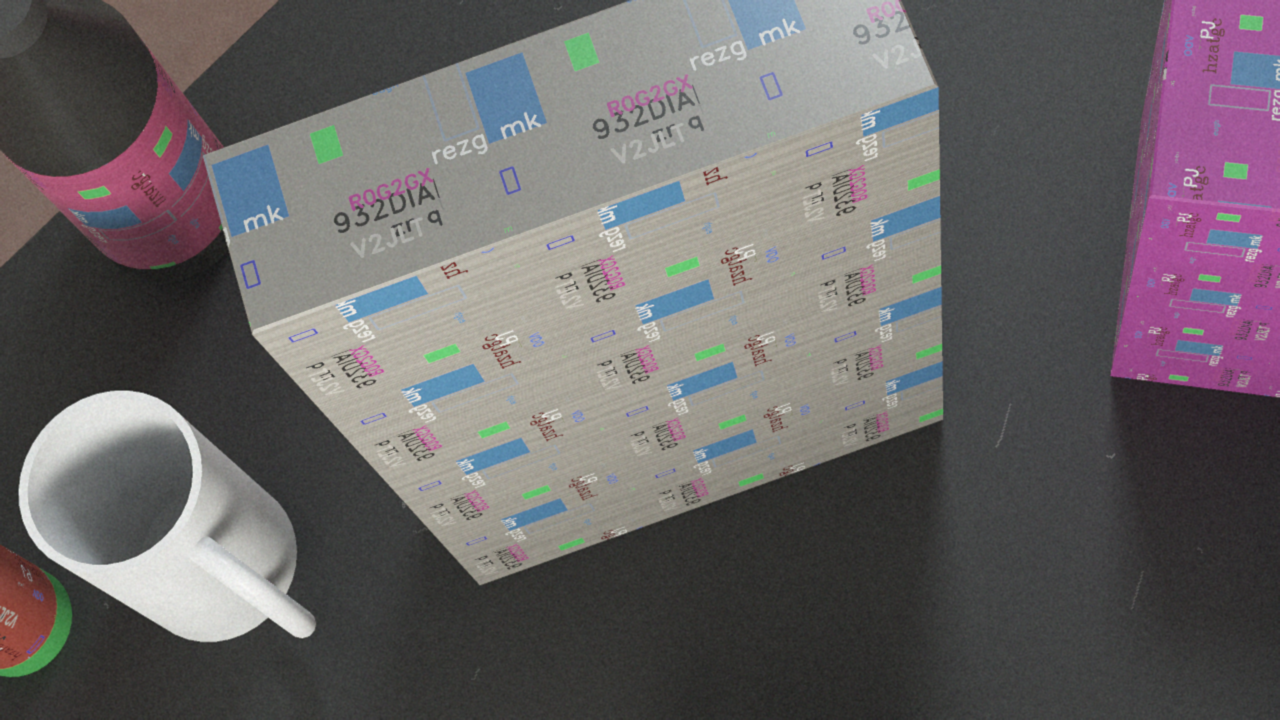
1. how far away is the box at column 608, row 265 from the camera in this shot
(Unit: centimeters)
57.5 cm
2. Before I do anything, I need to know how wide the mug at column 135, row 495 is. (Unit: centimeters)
6.3 cm
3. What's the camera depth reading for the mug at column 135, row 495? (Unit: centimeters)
80.4 cm
